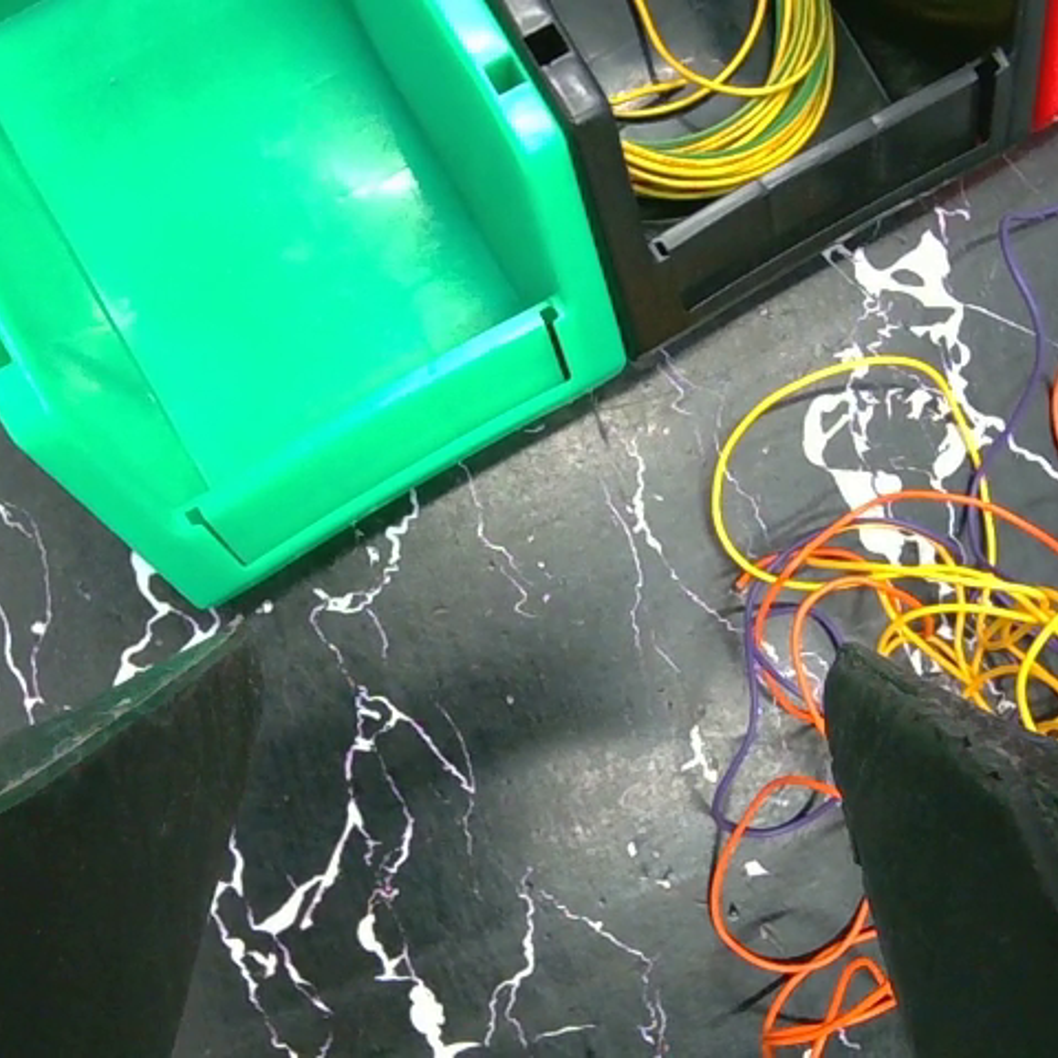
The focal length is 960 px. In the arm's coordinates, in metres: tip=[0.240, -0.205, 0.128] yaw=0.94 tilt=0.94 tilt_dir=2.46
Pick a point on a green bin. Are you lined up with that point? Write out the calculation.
Green bin: at (234, 197)
Spot straight below the gripper: (516, 626)
Error right in the picture ≈ -0.078 m
Error up in the picture ≈ 0.117 m
Picture right, in the arm's axes = (cos(yaw), sin(yaw)) = (cos(0.94), sin(0.94)) = (0.590, 0.808)
Picture up, in the arm's axes = (-sin(yaw), cos(yaw)) = (-0.808, 0.590)
Move = error right × picture right + error up × picture up = -0.078 × (0.590, 0.808) + 0.117 × (-0.808, 0.590) = (-0.141, 0.006) m
Target = tip + move = (0.240, -0.205) + (-0.141, 0.006) = (0.099, -0.199) m
Distance to move = √((-0.141)² + 0.006²) = 0.141 m
Lined up (within 0.02 m)? 0.141 ≥ 0.02, so no
